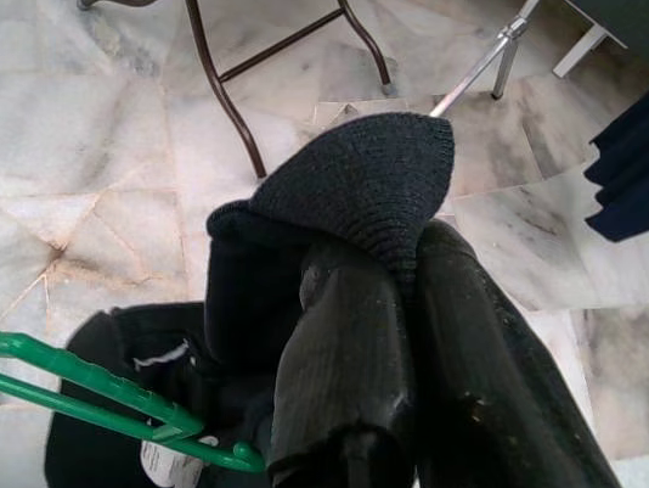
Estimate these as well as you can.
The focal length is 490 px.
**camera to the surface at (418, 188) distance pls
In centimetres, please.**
8.1

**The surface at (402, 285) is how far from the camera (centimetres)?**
7.6

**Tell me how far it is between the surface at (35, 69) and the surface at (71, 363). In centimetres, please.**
106.2

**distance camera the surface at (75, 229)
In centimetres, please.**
87.3

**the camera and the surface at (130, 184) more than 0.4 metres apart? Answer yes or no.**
yes

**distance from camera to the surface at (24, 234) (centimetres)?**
84.4

